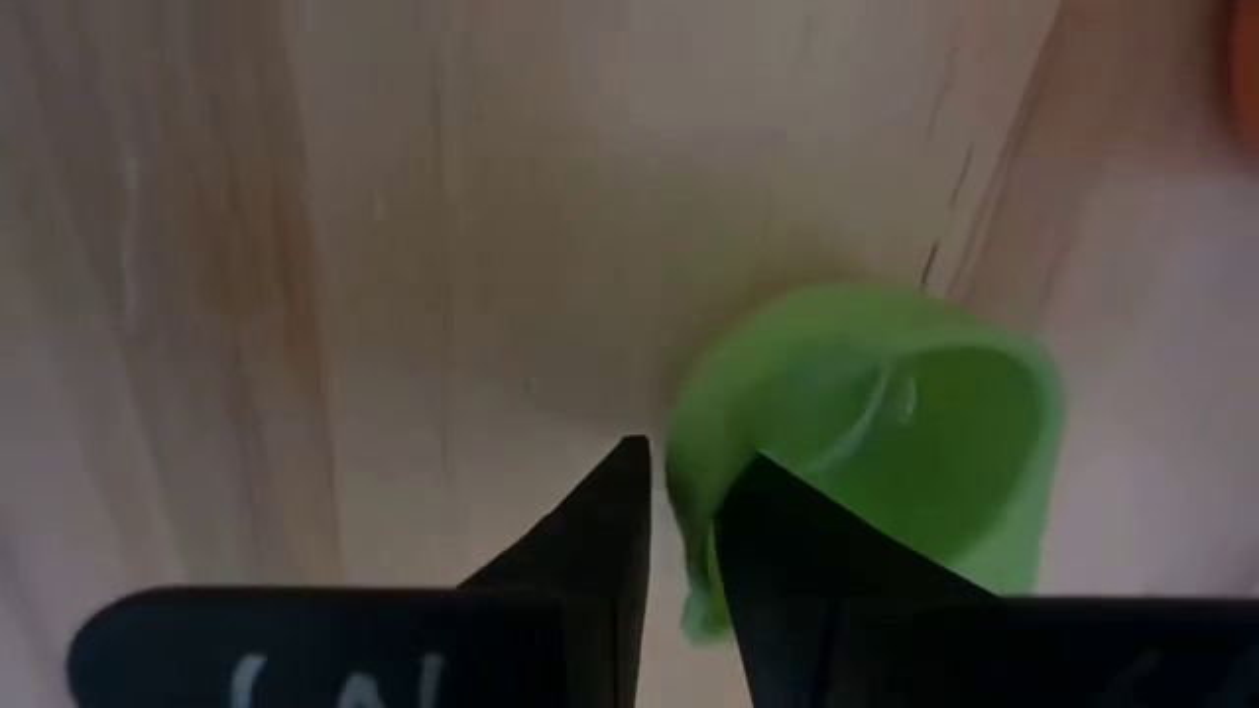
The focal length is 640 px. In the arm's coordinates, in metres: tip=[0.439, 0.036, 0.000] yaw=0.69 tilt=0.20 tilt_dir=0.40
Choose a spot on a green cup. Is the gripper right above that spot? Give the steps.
Green cup: pixel (890, 396)
Going straight down, the gripper lands at: (692, 471)
Error right in the picture ~ 0.037 m
Error up in the picture ~ 0.009 m
Picture right, in the arm's axes = (cos(yaw), sin(yaw)) = (cos(0.69), sin(0.69)) = (0.771, 0.637)
Picture up, in the arm's axes = (-sin(yaw), cos(yaw)) = (-0.637, 0.771)
Move = error right * picture right + error up * picture up = 0.037 * (0.771, 0.637) + 0.009 * (-0.637, 0.771) = (0.023, 0.031) m
Target = tip + move = (0.439, 0.036) + (0.023, 0.031) = (0.462, 0.067) m
Length of the move = sqrt(0.023**2 + 0.031**2) = 0.039 m
Lined up (within 0.02 m)? 0.039 >= 0.02, so no
